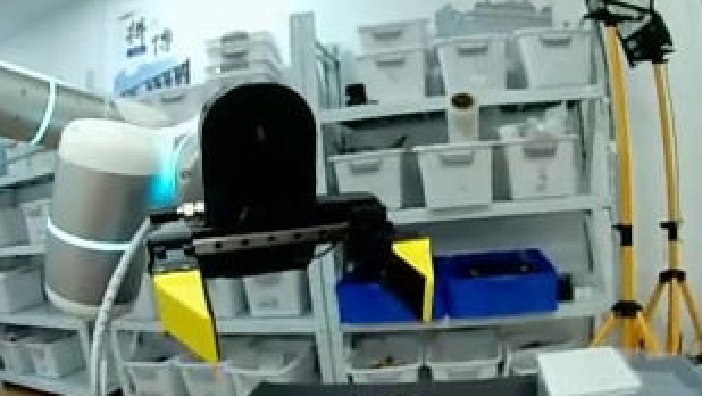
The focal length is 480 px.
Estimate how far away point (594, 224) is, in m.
2.112
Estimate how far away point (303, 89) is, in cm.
183.9
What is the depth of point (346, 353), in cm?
196.0
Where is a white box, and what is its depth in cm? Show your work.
Position in the image: (453, 167)
Edge pixels: (422, 177), (490, 173)
Size in the image = sqrt((490 - 422)**2 + (177 - 173)**2) = 68 px
Real size ~ 24.7 cm
Distance from the camera = focal length * real size / size in the image = 480 * 24.7 / 68 = 174.4 cm
